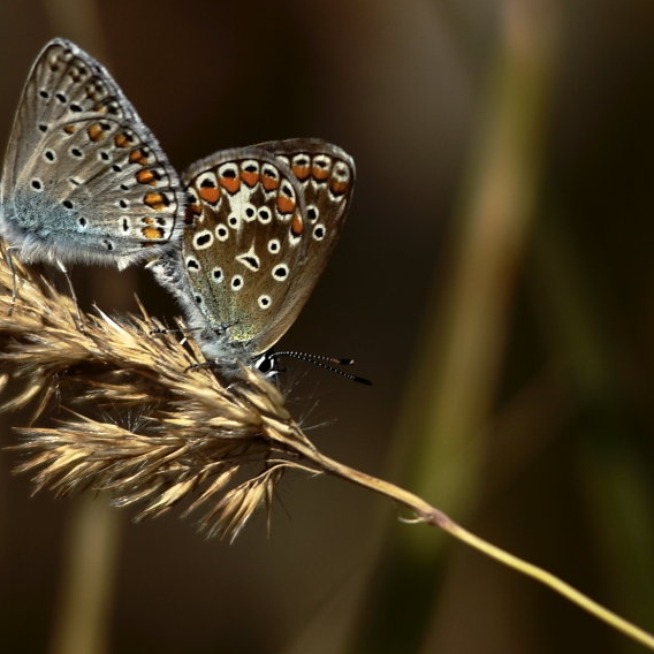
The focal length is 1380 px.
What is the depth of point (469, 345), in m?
0.092
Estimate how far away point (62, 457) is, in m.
0.075
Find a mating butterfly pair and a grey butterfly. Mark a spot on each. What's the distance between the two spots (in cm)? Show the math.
Mating butterfly pair: at (162, 215), depth ~ 10.0 cm
Grey butterfly: at (256, 242), depth ~ 9.7 cm
Difference across the image ~ 0.7 cm
Depth difference = 10.0 - 9.7 = 0.3 cm
Distance = sqrt(difference across the image**2 + depth difference**2) = sqrt(0.7**2 + 0.3**2) = 0.8 cm
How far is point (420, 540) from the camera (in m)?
0.086
